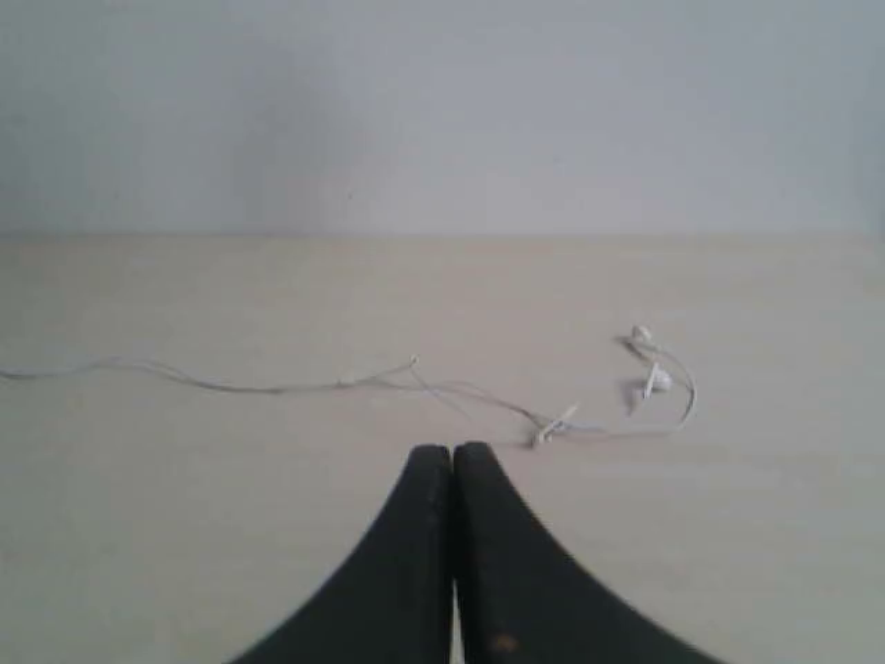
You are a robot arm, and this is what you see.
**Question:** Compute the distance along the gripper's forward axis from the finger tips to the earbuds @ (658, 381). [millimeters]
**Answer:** 327 millimeters

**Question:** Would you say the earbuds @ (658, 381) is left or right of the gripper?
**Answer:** right

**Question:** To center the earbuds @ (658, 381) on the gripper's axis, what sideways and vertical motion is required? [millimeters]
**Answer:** 155 millimeters to the right / 144 millimeters down

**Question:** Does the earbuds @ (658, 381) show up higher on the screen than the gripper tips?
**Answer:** yes

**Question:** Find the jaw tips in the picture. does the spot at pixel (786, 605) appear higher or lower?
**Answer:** lower

